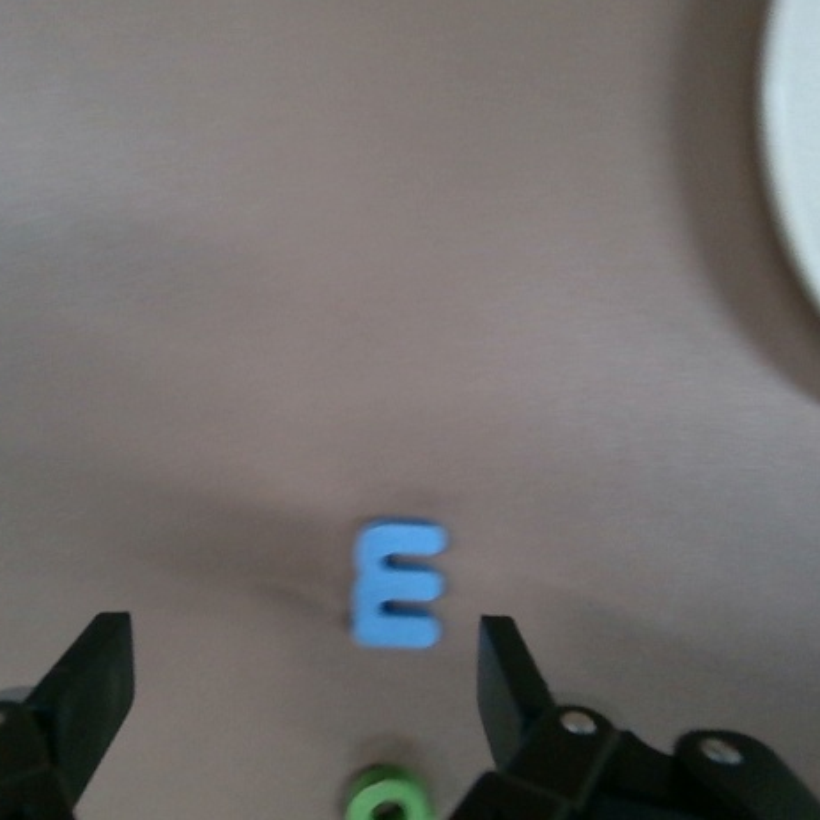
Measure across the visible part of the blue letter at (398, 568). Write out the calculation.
Real span: about 3.7 cm
Edges: (393, 647), (402, 522)
Apparent span = sqrt((402 - 393)^2 + (647 - 522)^2) = 125 px
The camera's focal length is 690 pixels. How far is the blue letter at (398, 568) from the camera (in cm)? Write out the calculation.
Depth = focal length * real span / apparent span = 690 * 3.7 / 125 = 20.4 cm
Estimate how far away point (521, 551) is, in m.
0.20
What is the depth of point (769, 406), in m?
0.20
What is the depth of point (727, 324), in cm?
19.3
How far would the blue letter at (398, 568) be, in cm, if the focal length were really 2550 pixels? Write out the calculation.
Depth = focal length * real span / apparent span = 2550 * 3.7 / 125 = 75.5 cm
